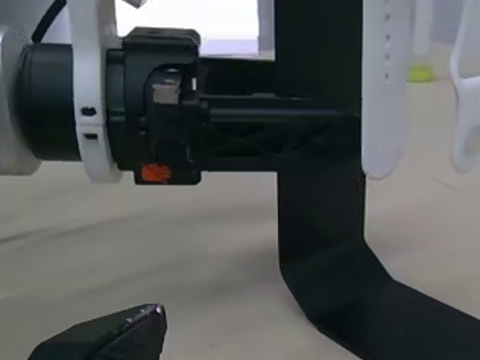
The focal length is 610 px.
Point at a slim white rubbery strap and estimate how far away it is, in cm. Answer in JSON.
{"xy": [377, 78], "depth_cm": 21.5}
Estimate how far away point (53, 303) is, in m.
0.286
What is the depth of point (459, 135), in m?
0.218
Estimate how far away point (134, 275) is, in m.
0.305
